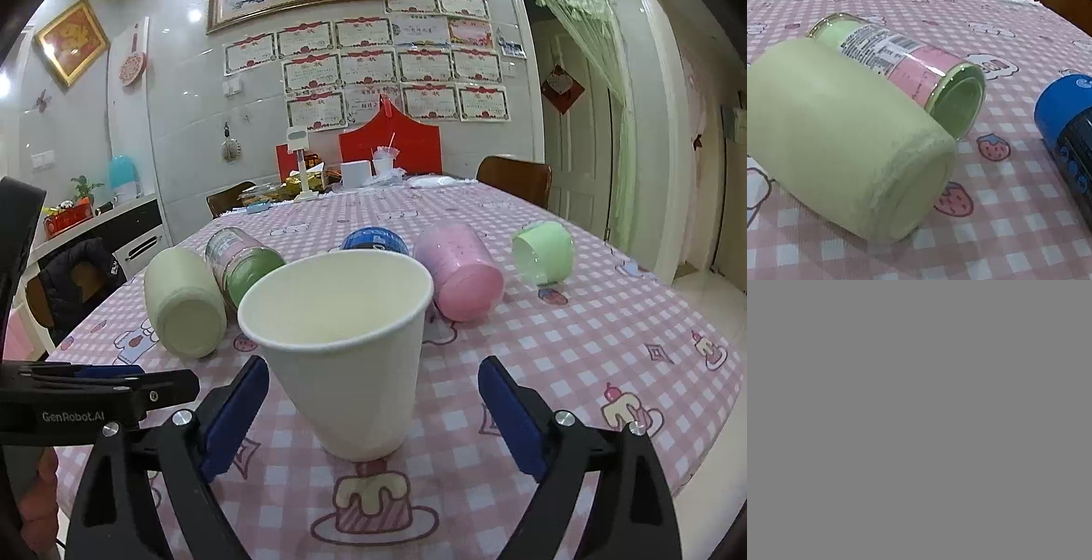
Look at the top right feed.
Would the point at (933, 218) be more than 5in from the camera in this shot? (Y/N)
Y.

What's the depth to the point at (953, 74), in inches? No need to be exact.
7in.

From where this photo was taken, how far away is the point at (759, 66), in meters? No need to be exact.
0.15m.

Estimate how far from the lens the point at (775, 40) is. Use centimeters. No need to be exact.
37cm.

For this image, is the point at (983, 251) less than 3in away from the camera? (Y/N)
N.

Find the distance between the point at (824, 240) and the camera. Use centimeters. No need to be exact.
16cm.

